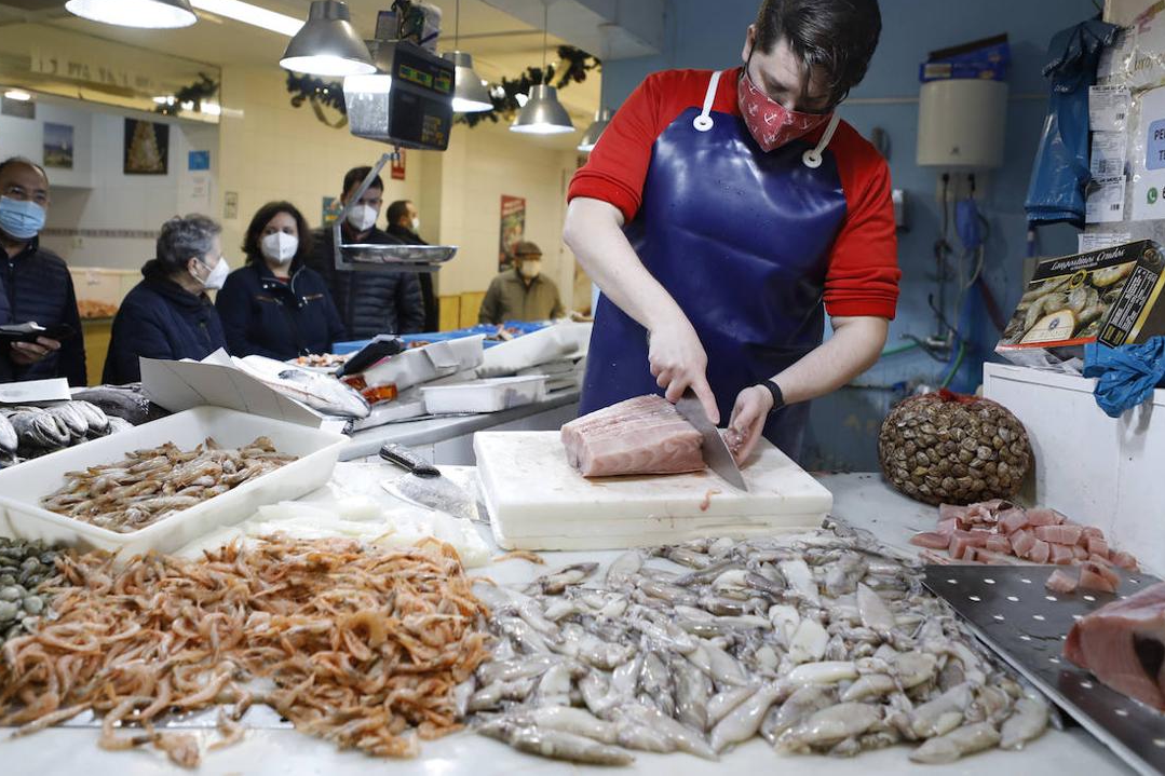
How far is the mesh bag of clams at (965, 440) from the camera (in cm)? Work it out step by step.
Opposite edges: (877, 451), (1033, 452)
Real size: about 39.1 cm
Size in the image = sqrt((1033 - 877)^2 + (452 - 451)^2) = 156 px
Focal length: about 870 px
Depth = focal length * real size / size in the image = 870 * 39.1 / 156 = 218.1 cm
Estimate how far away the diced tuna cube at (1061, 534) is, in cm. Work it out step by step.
Opposite edges: (1035, 534), (1081, 534)
Real size: about 9.8 cm
Size in the image = 1081 - 1035 = 46 px
Depth = focal length * real size / size in the image = 870 * 9.8 / 46 = 185.3 cm
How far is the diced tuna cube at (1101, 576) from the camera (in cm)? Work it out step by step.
Opposite edges: (1077, 576), (1119, 576)
Real size: about 7.4 cm
Size in the image = 1119 - 1077 = 42 px
Depth = focal length * real size / size in the image = 870 * 7.4 / 42 = 153.3 cm
